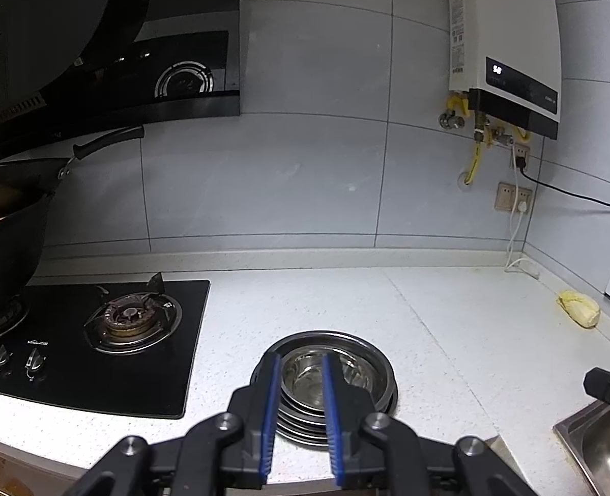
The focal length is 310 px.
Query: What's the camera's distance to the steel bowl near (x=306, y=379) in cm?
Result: 42.7 centimeters.
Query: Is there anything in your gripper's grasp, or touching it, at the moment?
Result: Nothing clearly held; the jaws are open
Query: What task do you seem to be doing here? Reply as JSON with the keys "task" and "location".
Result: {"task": "reaching for the stacked metal bowls", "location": "kitchen counter"}
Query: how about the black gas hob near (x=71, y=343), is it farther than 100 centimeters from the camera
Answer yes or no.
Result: No.
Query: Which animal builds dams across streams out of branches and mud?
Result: The beaver
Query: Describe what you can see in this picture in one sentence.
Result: A two-fingered gripper is held over a white kitchen counter with stacked metal bowls, a black gas hob with a dark wok to the left, a water heater on the tiled wall and part of a sink at the right.
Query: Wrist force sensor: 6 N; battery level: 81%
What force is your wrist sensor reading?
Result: My wrist force sensor reads 6 N.
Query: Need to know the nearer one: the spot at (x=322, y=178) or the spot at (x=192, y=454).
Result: The spot at (x=192, y=454).
